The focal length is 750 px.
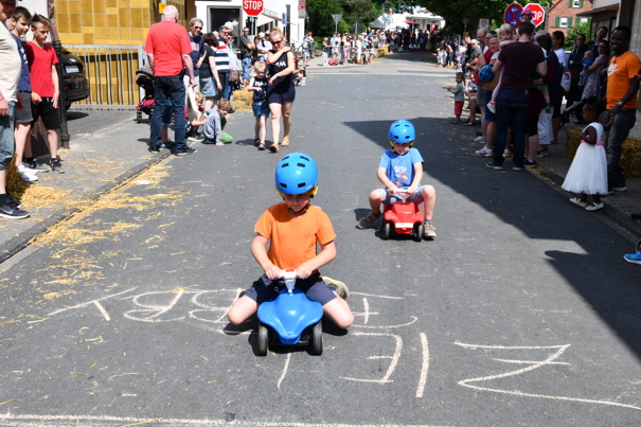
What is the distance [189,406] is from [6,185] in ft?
18.4

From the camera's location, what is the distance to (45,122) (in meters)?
10.1

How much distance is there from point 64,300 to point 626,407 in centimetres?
387

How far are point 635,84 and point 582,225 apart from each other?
1.84 metres

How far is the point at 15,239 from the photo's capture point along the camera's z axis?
22.6 feet

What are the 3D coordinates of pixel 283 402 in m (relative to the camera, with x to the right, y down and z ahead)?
(-0.20, 1.02, 4.01)

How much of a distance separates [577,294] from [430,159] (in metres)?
6.43

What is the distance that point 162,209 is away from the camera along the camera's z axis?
8485 millimetres

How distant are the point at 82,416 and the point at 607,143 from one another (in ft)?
25.3

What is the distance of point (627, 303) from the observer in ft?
18.6

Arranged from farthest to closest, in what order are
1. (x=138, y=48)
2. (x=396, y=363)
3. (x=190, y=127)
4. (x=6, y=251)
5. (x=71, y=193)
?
(x=138, y=48) → (x=190, y=127) → (x=71, y=193) → (x=6, y=251) → (x=396, y=363)

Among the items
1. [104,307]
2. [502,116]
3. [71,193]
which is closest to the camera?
[104,307]

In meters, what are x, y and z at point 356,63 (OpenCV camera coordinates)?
(2.34, -9.74, 48.90)

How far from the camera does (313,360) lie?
180 inches

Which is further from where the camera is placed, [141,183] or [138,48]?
[138,48]

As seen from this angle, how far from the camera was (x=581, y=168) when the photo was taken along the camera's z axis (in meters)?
8.76

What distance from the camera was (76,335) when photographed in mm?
4867

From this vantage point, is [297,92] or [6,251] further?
[297,92]

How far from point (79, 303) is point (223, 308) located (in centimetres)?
105

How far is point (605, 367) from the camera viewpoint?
453 centimetres

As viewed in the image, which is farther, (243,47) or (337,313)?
(243,47)

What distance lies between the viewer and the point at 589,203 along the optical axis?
881 centimetres

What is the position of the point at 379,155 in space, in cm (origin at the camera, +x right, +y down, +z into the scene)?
(97, -95, 1223)
